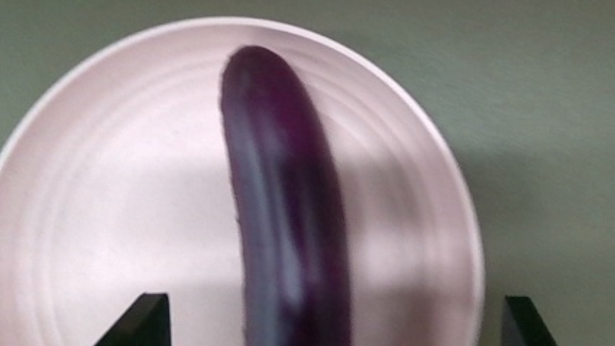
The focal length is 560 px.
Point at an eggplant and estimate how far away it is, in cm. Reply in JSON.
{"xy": [284, 174], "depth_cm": 18.4}
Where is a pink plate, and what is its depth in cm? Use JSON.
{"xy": [106, 203], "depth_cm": 23.7}
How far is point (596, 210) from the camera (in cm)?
23.5
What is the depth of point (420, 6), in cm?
24.6
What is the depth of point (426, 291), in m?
0.23
